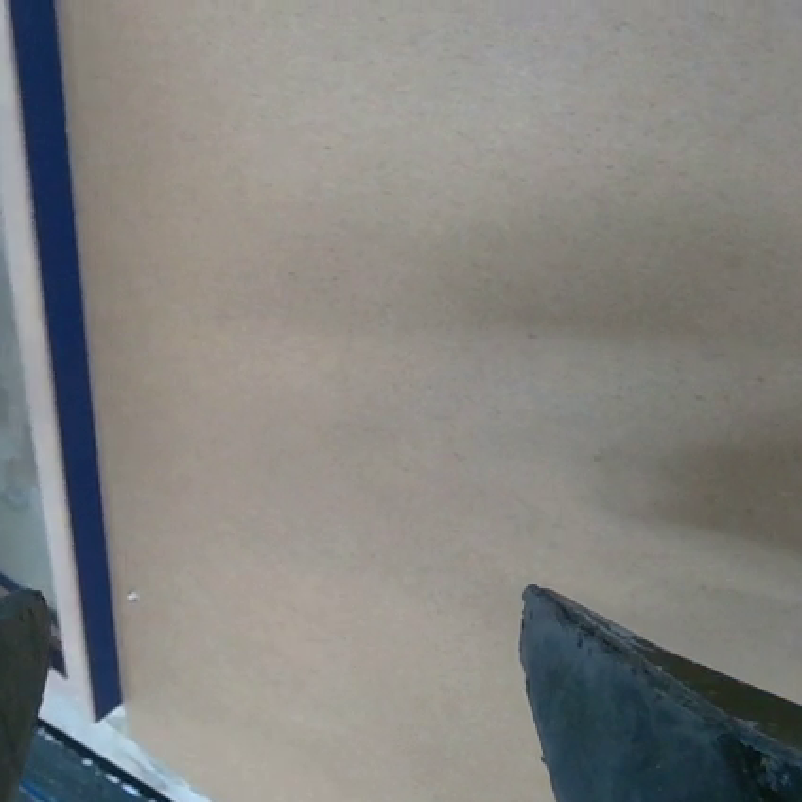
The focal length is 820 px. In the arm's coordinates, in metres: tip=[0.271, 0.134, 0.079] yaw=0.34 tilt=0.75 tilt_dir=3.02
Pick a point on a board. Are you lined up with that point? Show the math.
Board: pixel (534, 284)
Spot straight below the gripper: (458, 476)
Error right in the image ≈ 0.012 m
Error up in the image ≈ 0.049 m
Image right, in the arm's axes = (cos(yaw), sin(yaw)) = (cos(0.34), sin(0.34)) = (0.943, 0.333)
Image up, in the arm's axes = (-sin(yaw), cos(yaw)) = (-0.333, 0.943)
Move = error right × image right + error up × image up = 0.012 × (0.943, 0.333) + 0.049 × (-0.333, 0.943) = (-0.005, 0.050) m
Goal = tip + move = (0.271, 0.134) + (-0.005, 0.050) = (0.266, 0.184) m
Distance to move = √((-0.005)² + 0.050²) = 0.050 m
Lined up (within 0.02 m)? 0.050 ≥ 0.02, so no
